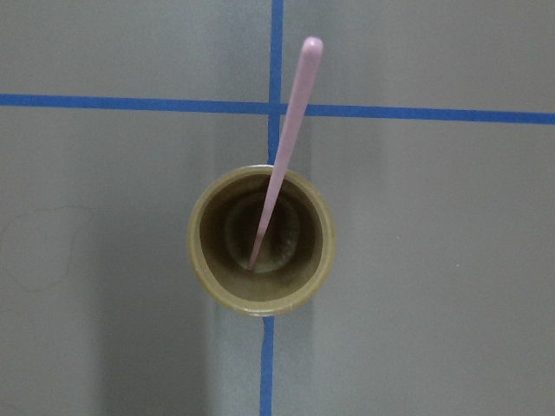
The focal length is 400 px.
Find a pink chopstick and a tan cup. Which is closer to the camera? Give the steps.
Pink chopstick: at (313, 47), depth ≈ 14.0 cm
Tan cup: at (299, 229), depth ≈ 33.2 cm
Comparison: 14.0 < 33.2
Closer: pink chopstick
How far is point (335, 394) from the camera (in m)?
0.346
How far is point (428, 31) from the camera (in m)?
0.354
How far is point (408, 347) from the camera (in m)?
0.349
